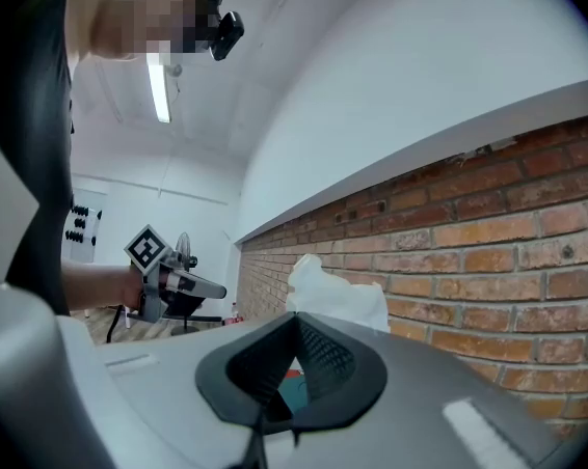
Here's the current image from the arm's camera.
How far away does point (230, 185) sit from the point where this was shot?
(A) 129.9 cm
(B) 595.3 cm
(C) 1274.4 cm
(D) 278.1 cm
(D)
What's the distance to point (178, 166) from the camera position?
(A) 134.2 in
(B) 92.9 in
(B)
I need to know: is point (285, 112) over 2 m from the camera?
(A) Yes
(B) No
(B)
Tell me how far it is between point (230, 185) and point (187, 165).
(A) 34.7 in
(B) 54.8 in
(A)
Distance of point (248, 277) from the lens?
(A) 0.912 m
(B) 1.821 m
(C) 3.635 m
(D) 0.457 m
(B)
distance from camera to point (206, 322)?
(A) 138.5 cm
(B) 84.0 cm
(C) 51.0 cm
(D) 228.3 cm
(D)
